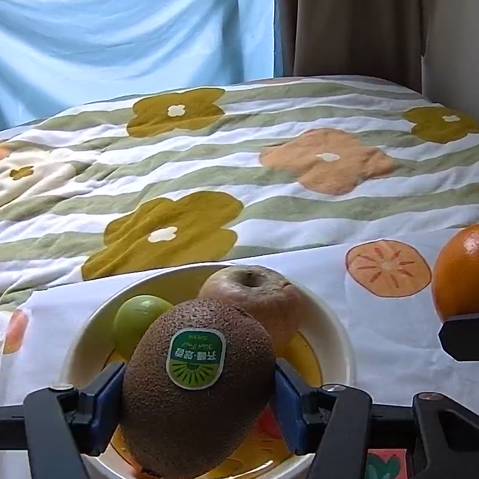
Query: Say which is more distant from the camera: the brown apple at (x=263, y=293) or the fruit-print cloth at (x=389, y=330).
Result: fruit-print cloth
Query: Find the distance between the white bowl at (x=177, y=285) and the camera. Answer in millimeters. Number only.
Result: 360
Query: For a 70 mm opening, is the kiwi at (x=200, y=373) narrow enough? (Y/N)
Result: Y.
